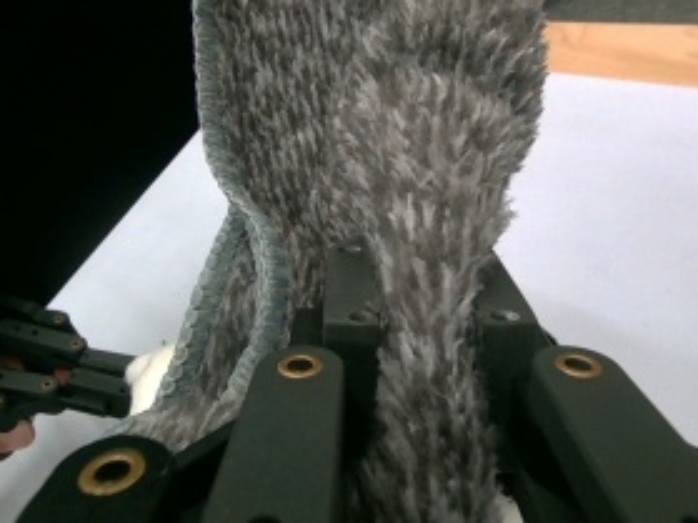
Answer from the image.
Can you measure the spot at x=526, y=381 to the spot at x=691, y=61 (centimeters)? about 35 centimeters
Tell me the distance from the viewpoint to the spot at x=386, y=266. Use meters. about 0.09 meters
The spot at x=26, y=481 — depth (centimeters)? about 41 centimeters
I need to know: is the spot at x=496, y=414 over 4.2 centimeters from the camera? yes
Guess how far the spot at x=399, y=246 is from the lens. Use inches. about 3 inches
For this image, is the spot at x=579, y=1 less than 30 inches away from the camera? no
